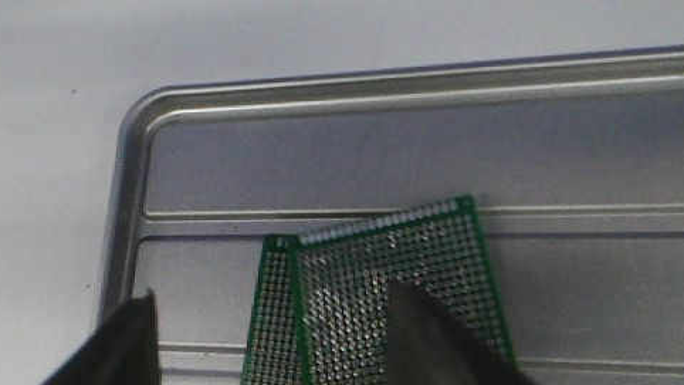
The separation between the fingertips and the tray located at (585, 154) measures 14.3 cm.
